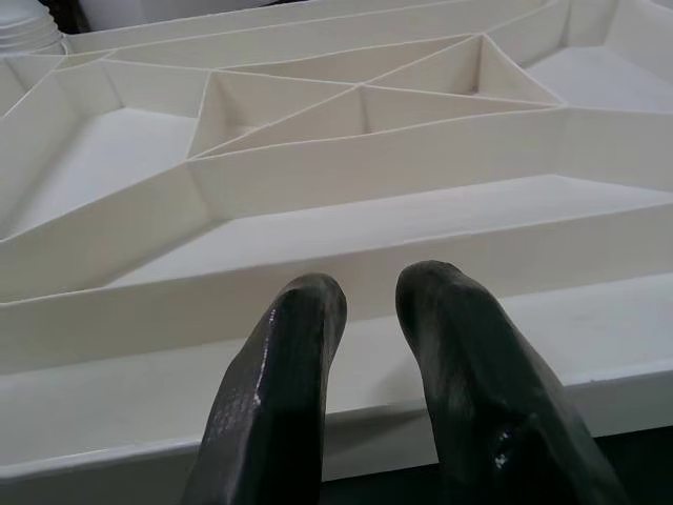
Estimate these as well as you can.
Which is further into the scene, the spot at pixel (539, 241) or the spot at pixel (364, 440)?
the spot at pixel (539, 241)

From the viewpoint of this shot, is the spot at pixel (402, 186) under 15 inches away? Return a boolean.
true

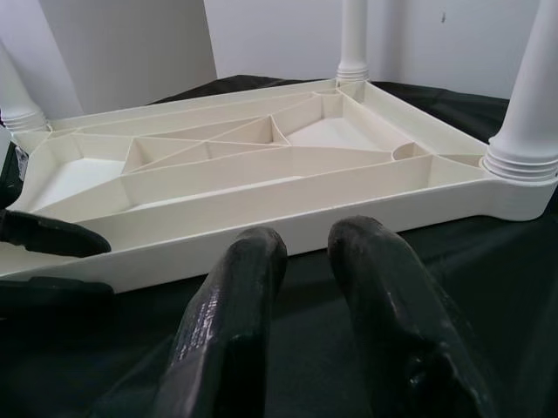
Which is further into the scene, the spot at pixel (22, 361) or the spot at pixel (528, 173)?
the spot at pixel (528, 173)

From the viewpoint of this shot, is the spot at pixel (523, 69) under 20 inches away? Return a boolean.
true

